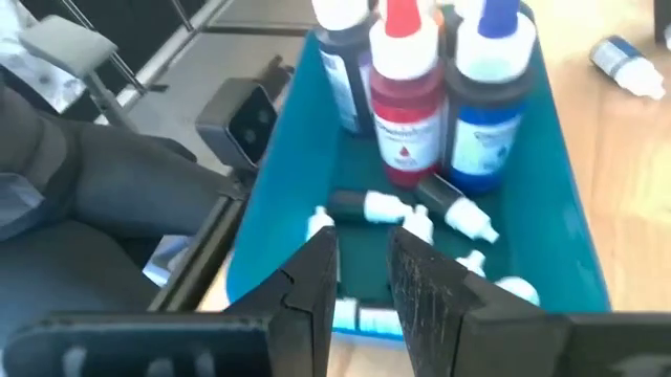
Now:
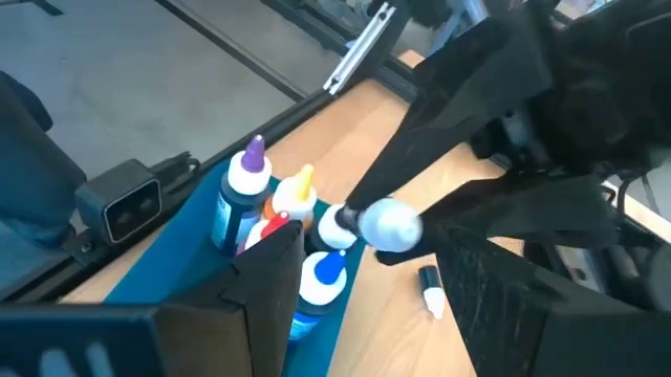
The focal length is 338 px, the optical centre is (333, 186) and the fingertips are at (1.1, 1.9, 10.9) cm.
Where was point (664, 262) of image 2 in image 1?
out of view
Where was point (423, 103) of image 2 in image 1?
out of view
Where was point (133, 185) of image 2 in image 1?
[239, 100]
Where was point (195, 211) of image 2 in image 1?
[306, 93]
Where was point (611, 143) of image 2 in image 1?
out of view
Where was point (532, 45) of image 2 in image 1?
out of view
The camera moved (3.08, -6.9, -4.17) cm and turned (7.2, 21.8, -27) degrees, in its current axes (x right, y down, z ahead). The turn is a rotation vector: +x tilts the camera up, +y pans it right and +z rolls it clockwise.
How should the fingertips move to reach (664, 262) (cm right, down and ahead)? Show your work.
In image 1: out of view, so can't triangulate
Depth by eye ~ 14.9 cm
Right of the camera ~ 14.8 cm
Down from the camera ~ 3.4 cm
From the fingertips = (right, down, depth) - fingertips = (14.8, 3.4, 14.9) - (1.1, 1.9, 10.9) = (13.7, 1.5, 4.0) cm
Would the fingertips close on that exact spot? no
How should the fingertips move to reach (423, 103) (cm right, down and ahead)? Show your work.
In image 1: out of view, so can't triangulate
Depth by eye ~ 13.2 cm
Right of the camera = (x - centre x) * depth / focal length = (423 - 333) * 13.2 / 338 = 3.5 cm
Down from the camera = (y - centre y) * depth / focal length = (103 - 186) * 13.2 / 338 = -3.2 cm
From the fingertips = (right, down, depth) - fingertips = (3.5, -3.2, 13.2) - (1.1, 1.9, 10.9) = (2.4, -5.1, 2.3) cm
Would the fingertips close on that exact spot? no
